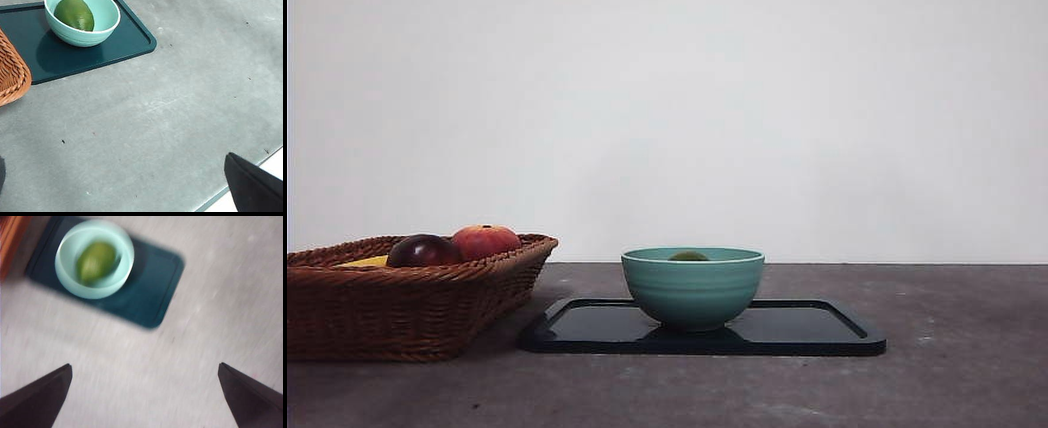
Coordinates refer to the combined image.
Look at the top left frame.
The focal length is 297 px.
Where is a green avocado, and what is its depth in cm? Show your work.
Position in the image: (73, 12)
Opposite edges: (57, 3), (94, 22)
Apparent size = √((94 - 57)² + (22 - 3)²) = 42 px
Actual size ≈ 6.3 cm
Distance from the camera = focal length × actual size / apparent size = 297 × 6.3 / 42 = 44.5 cm
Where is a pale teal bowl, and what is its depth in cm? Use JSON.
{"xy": [106, 7], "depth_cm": 50.1}
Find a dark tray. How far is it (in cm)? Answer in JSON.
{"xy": [131, 39], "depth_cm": 54.1}
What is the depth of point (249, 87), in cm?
56.0
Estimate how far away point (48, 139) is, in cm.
37.4
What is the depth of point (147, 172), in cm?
38.7
